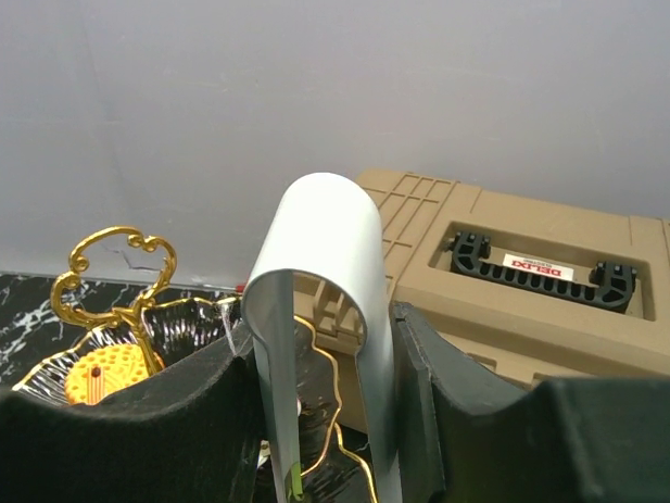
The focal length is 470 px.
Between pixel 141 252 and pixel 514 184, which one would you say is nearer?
pixel 514 184

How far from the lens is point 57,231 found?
0.739 meters

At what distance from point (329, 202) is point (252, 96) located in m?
0.494

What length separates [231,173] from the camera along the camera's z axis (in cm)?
63.8

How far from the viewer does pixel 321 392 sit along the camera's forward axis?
22.3cm

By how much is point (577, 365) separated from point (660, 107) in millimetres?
338

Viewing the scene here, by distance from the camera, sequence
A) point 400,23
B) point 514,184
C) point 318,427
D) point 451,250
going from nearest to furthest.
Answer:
1. point 318,427
2. point 451,250
3. point 400,23
4. point 514,184

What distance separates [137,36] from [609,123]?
54.9cm

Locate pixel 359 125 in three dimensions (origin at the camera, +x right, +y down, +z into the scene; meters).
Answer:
(0.031, -0.152, 0.570)

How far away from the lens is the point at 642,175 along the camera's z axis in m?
0.524

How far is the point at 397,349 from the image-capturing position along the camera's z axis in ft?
0.325

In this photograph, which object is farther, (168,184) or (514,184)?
(168,184)

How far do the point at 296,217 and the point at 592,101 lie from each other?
50.0 cm

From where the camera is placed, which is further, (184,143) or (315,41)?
(184,143)

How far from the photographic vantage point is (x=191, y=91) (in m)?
0.588

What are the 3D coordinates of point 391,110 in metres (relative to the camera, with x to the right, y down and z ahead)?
(0.067, -0.166, 0.553)

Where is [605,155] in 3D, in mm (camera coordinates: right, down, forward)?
(311, -110, 523)

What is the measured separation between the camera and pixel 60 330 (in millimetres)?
648

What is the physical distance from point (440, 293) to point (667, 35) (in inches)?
14.32

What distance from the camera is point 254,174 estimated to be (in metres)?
0.632

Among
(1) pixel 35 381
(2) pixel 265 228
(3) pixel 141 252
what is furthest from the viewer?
(3) pixel 141 252

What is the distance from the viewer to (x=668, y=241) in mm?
395

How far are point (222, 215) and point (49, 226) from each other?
11.12 inches
